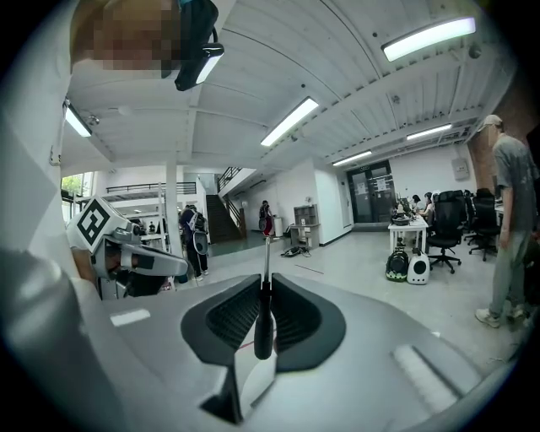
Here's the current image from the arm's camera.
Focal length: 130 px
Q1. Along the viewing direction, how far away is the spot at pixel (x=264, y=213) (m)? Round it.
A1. 5.3

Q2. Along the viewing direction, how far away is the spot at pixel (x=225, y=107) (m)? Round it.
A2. 1.8

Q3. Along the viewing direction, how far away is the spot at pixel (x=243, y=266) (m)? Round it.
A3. 3.2

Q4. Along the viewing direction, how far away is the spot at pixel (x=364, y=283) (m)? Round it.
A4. 1.6

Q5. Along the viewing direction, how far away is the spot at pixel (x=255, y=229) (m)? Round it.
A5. 6.1

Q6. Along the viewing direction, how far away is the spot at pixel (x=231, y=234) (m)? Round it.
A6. 5.5

